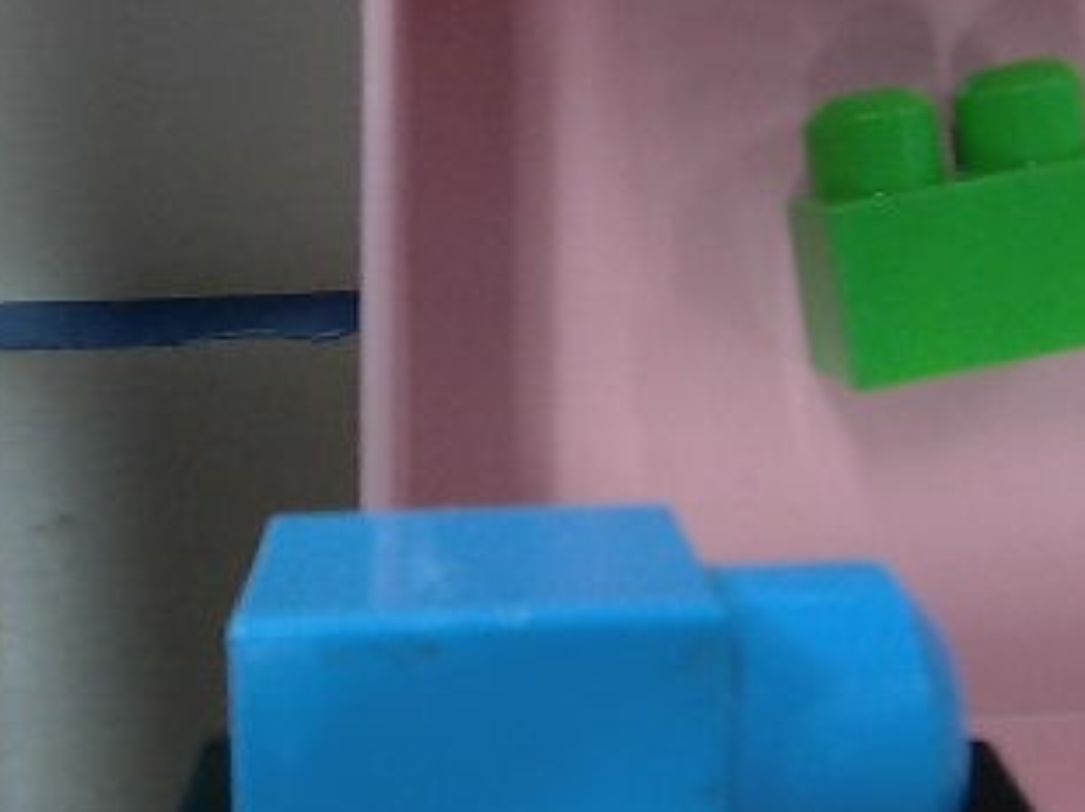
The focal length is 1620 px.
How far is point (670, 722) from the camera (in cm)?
12.1
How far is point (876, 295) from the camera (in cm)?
31.9
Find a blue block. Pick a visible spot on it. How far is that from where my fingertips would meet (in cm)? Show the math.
Where the fingertips would meet: pixel (614, 805), depth ≈ 16.0 cm
Blue block: pixel (474, 691), depth ≈ 12.0 cm
Ahead = object depth - fingertip depth = 12.0 - 16.0 = -4.0 cm
Right of the fingertips ≈ -1.3 cm
Down from the fingertips ≈ -2.3 cm
Straight-line distance = √(ahead² + right² + down²) = √((-4.0)² + (-1.3)² + (-2.3)²) = 4.8 cm
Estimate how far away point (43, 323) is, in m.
0.343
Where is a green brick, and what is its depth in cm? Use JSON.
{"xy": [1006, 260], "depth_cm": 32.1}
